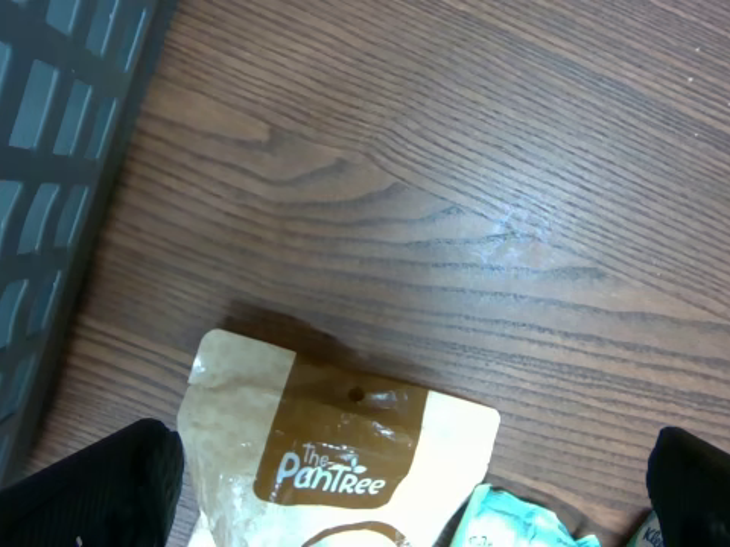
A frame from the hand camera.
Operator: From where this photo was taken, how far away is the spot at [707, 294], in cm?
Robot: Looks like 24.9 centimetres.
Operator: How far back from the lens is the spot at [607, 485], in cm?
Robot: I'd say 26.2 centimetres.
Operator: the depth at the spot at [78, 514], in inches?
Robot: Estimated at 2.9 inches.
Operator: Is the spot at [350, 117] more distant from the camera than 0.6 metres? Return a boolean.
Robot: false
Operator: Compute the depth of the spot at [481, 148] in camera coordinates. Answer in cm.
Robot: Approximately 24.5 centimetres.
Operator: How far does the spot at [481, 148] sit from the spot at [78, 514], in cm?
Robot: Straight line: 22.1 centimetres.
